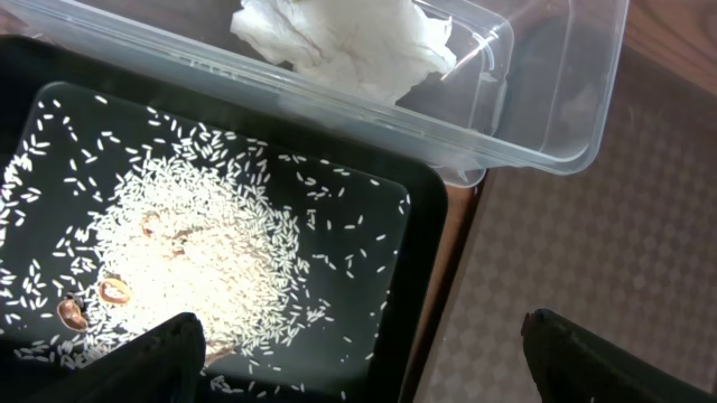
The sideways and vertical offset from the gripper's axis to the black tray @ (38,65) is 18.3 centimeters to the left and 5.2 centimeters up.
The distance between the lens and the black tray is 20.5 centimeters.
